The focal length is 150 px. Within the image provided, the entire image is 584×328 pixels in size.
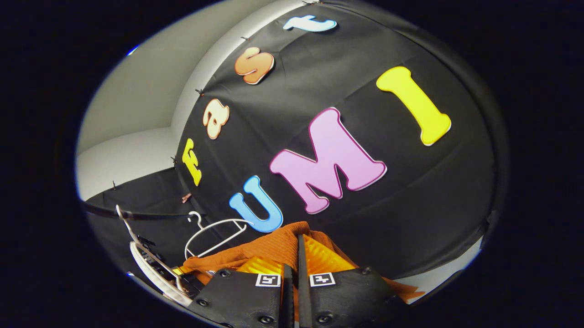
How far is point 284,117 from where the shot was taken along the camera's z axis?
48.8cm

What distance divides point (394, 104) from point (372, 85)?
94 mm

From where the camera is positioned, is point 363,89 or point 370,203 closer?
point 363,89

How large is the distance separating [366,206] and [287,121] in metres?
0.427

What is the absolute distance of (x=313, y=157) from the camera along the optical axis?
0.463 m

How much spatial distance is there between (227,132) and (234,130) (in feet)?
0.159

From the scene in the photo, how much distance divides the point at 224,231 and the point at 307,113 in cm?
98.7

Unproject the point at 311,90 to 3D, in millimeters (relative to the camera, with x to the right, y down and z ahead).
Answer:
(60, -298, 422)

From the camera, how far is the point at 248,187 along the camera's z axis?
643 millimetres

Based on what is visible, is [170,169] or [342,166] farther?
[170,169]

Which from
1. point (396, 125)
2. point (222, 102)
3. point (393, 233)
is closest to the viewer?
point (396, 125)

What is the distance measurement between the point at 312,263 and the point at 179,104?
2312 millimetres

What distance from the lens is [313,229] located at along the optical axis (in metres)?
0.541

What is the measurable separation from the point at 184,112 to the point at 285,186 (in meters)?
1.712

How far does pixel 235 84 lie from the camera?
56.3 centimetres

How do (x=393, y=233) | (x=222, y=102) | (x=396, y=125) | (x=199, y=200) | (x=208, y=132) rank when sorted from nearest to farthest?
(x=396, y=125) → (x=393, y=233) → (x=222, y=102) → (x=208, y=132) → (x=199, y=200)

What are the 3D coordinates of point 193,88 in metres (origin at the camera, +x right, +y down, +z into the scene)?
(-1.174, -1.064, 1.141)

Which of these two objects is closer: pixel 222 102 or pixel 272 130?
pixel 272 130

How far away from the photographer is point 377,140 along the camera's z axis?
36.2cm

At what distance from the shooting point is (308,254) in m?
0.095

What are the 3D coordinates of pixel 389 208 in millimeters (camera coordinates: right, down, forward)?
(316, 151, 386)

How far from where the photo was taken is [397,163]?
1.144ft

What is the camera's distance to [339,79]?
36.7cm
